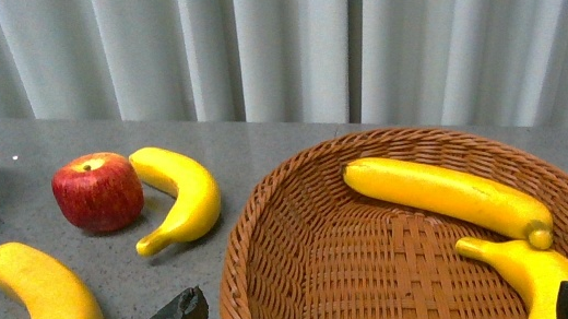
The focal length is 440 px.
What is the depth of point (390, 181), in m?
0.379
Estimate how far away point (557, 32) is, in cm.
55.1
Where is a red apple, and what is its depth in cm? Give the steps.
Location: (98, 192)
Edges: (82, 158), (117, 228)
Size in the image = sqrt((117 - 82)**2 + (228 - 158)**2) = 78 px
Physical size ~ 6.8 cm
Distance = focal length * physical size / size in the image = 440 * 6.8 / 78 = 38.4 cm
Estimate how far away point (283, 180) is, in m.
0.347
